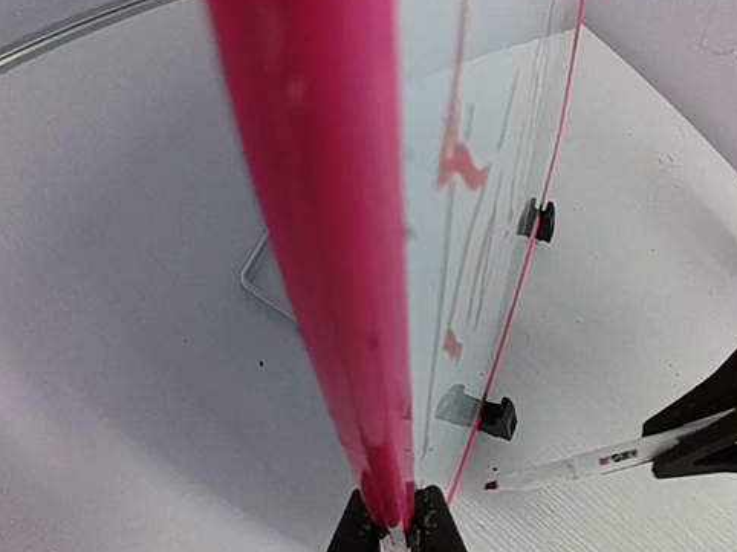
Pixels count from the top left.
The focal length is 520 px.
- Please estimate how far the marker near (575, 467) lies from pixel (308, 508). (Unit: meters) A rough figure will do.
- 0.13 m
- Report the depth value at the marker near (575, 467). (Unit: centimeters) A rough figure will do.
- 17 cm
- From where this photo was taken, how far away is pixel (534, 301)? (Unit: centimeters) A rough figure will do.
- 35 cm
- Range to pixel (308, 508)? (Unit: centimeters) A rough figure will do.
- 24 cm
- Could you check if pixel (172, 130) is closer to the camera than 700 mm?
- yes
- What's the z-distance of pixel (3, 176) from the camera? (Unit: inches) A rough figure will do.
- 10 in
